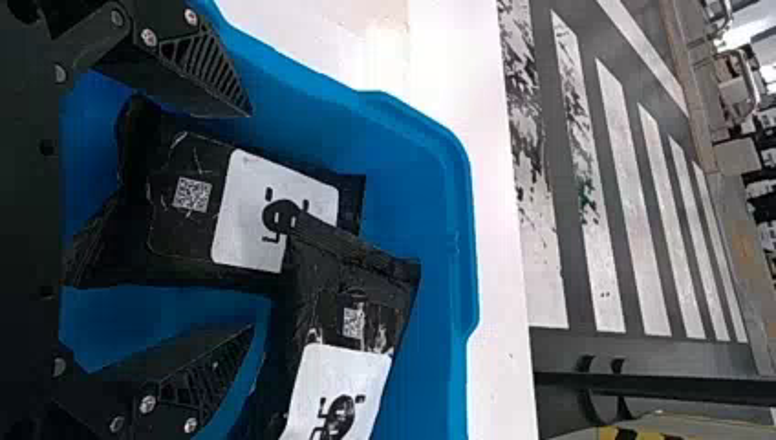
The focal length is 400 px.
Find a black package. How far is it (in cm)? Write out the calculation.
Position in the image: (341, 316)
Edge pixels: (272, 324), (395, 350)
Apparent span = √((395 − 272)² + (350 − 324)²) = 126 px
Real span ≈ 6.5 cm
Distance from the camera = focal length × real span ÷ apparent span = 400 × 6.5 ÷ 126 = 20.6 cm
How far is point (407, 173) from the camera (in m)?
0.25
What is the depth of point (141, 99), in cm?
17.4
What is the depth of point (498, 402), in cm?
33.2
